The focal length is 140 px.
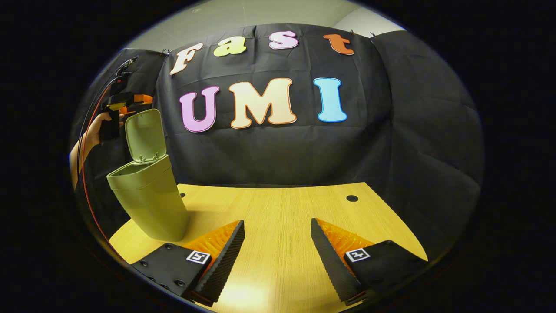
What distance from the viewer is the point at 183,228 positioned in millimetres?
378

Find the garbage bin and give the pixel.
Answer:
(150,200)

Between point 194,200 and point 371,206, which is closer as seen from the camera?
point 371,206

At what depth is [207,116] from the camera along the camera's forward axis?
0.691 metres

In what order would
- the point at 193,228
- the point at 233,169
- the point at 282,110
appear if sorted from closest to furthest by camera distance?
the point at 193,228, the point at 282,110, the point at 233,169

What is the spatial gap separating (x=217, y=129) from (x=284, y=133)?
1.198 feet

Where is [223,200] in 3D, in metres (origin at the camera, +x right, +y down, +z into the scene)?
(-0.219, 0.148, 0.587)

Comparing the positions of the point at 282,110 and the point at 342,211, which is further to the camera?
the point at 282,110

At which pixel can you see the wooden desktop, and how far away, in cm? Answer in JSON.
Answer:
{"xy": [282, 208], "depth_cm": 51.2}

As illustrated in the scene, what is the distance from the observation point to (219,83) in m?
0.633

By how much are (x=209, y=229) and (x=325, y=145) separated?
0.667 meters

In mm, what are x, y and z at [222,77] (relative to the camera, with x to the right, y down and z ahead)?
(-298, -609, 621)

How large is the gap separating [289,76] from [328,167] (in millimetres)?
591

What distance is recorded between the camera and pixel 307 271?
245 millimetres

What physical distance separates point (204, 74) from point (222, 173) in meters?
0.728

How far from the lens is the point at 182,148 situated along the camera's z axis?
2.516 feet

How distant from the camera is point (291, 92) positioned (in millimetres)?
619

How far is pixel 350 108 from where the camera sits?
0.604 meters

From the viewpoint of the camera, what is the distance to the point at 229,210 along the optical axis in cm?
51.8
